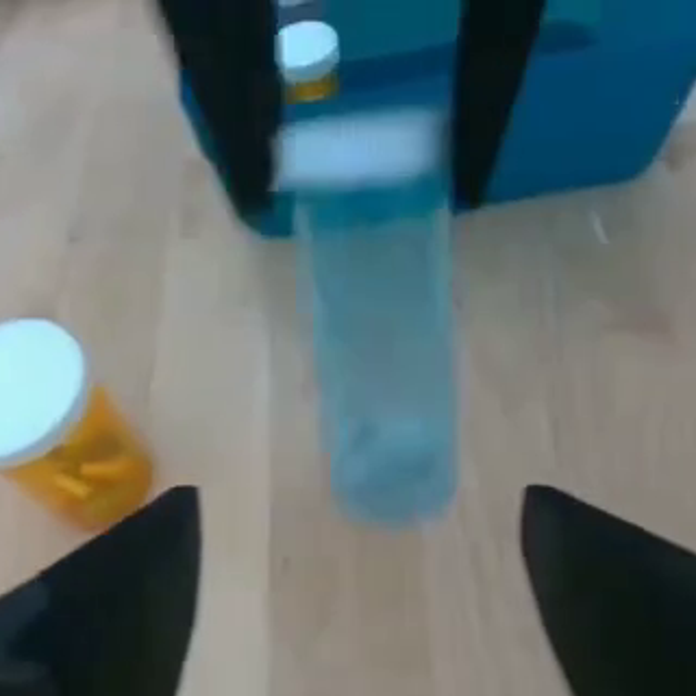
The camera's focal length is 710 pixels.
**Question:** Compared with the blue bin at pixel 612,77, is the round white cap at pixel 7,403 down or up in the picture?
**Answer:** down

**Question:** Camera-relative depth: does the pale blue bottle at pixel 362,162 move closer or farther to get to the round white cap at pixel 7,403?
**Answer:** farther

**Question:** Okay, so there's the pale blue bottle at pixel 362,162. Is the blue bin at pixel 612,77 farther from the camera than that, or closer?
**Answer:** farther

